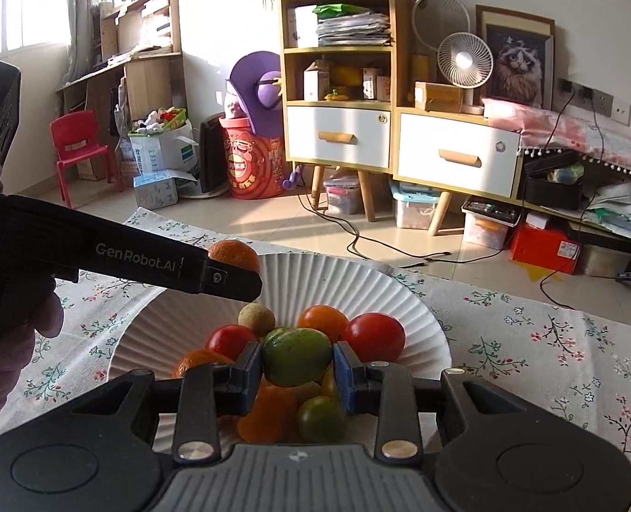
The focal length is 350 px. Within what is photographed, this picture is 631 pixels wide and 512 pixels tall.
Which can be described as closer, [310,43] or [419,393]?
[419,393]

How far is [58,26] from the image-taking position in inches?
56.48

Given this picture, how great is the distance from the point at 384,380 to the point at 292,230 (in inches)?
41.37

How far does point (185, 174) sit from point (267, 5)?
2.691 ft

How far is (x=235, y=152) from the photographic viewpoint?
1.279 m

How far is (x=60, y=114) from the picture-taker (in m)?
1.741

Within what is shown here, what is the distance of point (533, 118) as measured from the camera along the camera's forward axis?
0.765m

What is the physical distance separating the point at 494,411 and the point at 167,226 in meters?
0.451

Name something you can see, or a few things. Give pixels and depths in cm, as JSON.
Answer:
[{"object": "green fruit", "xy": [297, 355], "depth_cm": 12.9}]

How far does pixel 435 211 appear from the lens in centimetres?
105.4

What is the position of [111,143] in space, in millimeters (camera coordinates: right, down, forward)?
(-1120, -641, 1609)

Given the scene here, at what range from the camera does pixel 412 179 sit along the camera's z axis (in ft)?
3.283

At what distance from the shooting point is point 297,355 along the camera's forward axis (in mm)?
129

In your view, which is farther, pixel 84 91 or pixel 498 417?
pixel 84 91

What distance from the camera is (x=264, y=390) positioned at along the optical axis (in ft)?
0.539

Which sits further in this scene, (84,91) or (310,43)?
(84,91)

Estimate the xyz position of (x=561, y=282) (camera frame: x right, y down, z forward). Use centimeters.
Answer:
(73.3, 6.9, 83.5)

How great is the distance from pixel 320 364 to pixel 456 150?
36.30 inches
